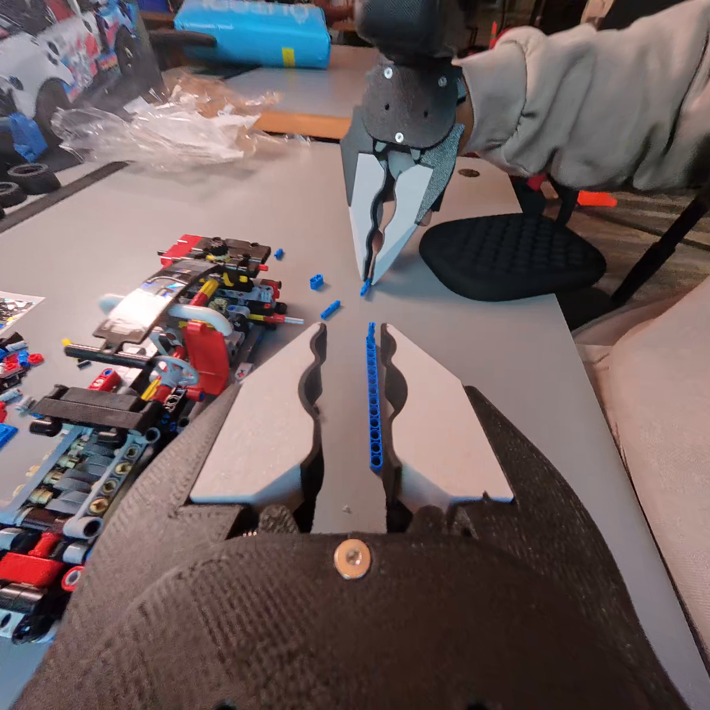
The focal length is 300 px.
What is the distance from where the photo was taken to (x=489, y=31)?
4.111 m

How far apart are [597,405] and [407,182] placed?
0.219 m

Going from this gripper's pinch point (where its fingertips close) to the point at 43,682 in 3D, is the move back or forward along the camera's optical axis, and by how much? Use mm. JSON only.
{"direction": "back", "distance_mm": 112}

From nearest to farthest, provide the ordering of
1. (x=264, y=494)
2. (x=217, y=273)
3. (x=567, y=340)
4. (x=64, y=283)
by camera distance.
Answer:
(x=264, y=494) < (x=217, y=273) < (x=567, y=340) < (x=64, y=283)

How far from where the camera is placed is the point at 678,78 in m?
0.241

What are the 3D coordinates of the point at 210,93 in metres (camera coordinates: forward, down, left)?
(0.504, -0.443, 0.244)

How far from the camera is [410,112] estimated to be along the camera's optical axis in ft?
0.728

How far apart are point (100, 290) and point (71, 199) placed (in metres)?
0.215

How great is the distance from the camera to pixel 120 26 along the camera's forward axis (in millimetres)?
435

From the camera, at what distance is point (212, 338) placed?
0.173m

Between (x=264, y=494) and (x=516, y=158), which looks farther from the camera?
(x=516, y=158)

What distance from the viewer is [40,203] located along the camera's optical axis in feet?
1.198

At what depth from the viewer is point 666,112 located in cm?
25.3

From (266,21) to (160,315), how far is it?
1.040 m

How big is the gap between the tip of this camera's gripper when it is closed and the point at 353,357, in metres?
0.080

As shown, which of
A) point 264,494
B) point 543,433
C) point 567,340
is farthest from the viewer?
point 567,340

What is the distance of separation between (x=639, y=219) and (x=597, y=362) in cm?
252.8

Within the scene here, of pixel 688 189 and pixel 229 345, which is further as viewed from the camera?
pixel 688 189

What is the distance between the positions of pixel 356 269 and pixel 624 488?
262mm

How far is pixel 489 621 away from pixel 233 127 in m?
0.578

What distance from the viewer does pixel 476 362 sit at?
0.232 metres

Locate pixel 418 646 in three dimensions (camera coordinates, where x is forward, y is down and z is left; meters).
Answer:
(0.041, 0.040, -0.009)

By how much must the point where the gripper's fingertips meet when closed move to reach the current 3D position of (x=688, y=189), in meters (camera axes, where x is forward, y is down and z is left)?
(0.137, -0.147, -0.324)

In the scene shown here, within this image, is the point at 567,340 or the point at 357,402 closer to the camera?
the point at 357,402

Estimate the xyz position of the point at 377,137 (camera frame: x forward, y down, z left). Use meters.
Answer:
(0.233, -0.170, -0.018)

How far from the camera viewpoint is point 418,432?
0.258 ft

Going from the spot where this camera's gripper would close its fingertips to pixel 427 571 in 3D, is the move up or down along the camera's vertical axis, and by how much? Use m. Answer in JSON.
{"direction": "down", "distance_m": 0.050}
